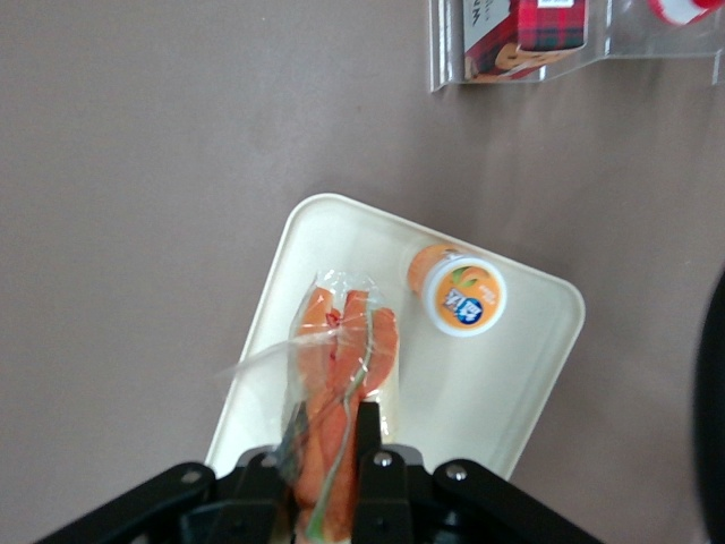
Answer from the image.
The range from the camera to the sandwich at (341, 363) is 6.3 inches.
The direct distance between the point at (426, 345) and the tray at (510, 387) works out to 3.5 inches.
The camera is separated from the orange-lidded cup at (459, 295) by 11.2 inches.
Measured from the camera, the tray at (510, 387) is 15.4 inches away.
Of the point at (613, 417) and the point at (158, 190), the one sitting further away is the point at (613, 417).
